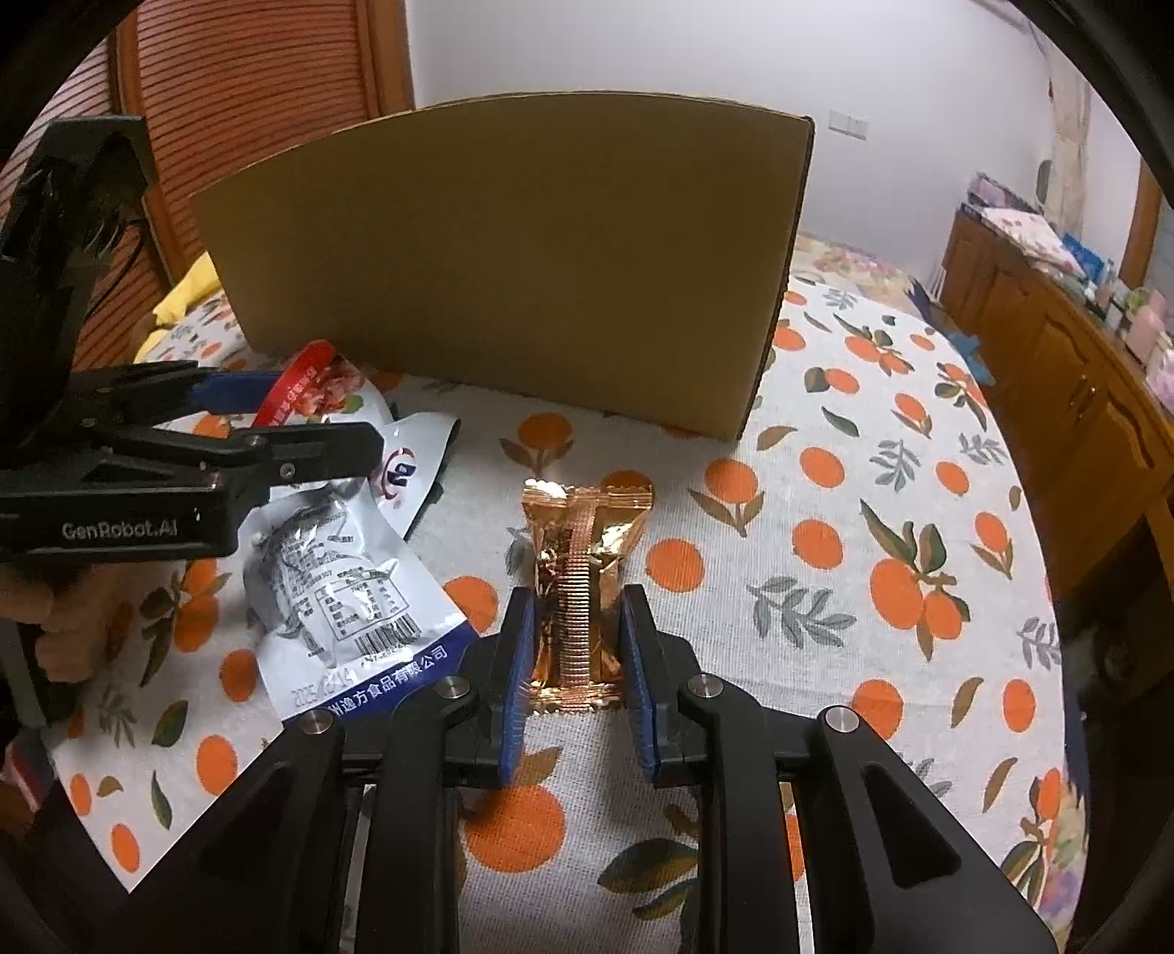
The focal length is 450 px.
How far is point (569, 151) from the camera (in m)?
0.102
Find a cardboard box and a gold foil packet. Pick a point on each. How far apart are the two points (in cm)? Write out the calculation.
Cardboard box: pixel (588, 249), depth ~ 12.7 cm
Gold foil packet: pixel (580, 528), depth ~ 11.8 cm
Offset across the image ~ 8.5 cm
Depth offset = 12.7 - 11.8 = 0.9 cm
Straight-line distance = sqrt(offset across the image**2 + depth offset**2) = sqrt(8.5**2 + 0.9**2) = 8.5 cm
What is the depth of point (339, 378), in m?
0.166
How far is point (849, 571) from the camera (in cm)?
13.2
